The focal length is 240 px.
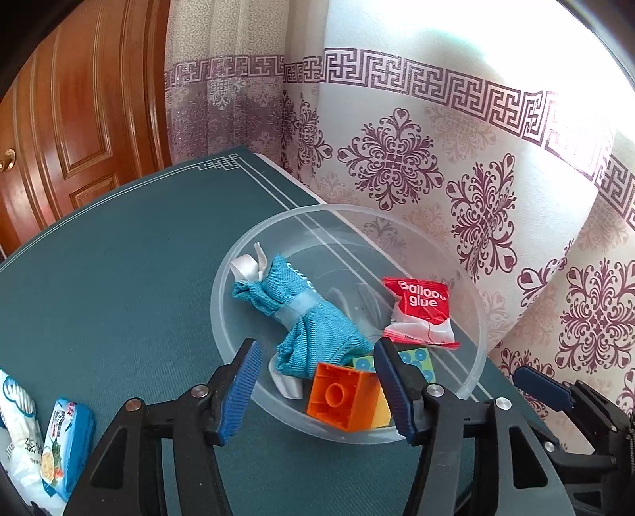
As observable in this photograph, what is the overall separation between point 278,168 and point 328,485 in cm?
43.8

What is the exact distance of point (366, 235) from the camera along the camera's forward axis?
0.271 metres

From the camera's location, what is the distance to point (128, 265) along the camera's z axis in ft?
0.697

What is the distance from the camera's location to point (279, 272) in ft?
0.551

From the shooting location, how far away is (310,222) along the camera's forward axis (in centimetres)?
24.8

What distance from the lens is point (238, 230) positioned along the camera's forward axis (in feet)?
0.876

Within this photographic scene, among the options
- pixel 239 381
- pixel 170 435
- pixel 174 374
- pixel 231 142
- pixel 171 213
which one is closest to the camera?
pixel 170 435

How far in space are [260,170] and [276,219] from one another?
206 millimetres

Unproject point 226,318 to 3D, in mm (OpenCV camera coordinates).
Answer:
(-62, 26, 154)

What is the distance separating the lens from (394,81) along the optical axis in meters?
0.204

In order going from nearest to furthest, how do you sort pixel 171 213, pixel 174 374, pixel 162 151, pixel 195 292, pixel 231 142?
pixel 174 374
pixel 195 292
pixel 171 213
pixel 231 142
pixel 162 151

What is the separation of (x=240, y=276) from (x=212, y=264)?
8.3cm

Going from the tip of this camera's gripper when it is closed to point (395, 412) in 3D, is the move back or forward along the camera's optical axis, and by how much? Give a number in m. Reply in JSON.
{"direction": "back", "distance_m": 0.051}

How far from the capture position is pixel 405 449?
0.432ft

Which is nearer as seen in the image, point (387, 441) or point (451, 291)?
point (387, 441)

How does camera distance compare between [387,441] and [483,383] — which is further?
[483,383]

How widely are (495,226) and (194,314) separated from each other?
10.76 inches

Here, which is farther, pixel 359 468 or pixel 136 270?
pixel 136 270

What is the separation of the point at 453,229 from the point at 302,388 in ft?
0.803

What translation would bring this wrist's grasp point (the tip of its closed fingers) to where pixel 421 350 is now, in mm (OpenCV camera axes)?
(75, 18, 34)

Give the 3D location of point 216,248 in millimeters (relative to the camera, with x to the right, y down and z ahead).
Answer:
(-110, -33, 243)

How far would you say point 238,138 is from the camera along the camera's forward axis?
0.423 metres

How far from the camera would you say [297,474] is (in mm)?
117

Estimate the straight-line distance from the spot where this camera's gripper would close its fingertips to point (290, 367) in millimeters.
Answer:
22

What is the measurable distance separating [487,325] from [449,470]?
190 mm

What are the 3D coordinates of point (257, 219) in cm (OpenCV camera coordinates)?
(-7.5, -7.2, 28.3)

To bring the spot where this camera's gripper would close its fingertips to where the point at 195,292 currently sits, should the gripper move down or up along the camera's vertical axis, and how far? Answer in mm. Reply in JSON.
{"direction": "up", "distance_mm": 22}
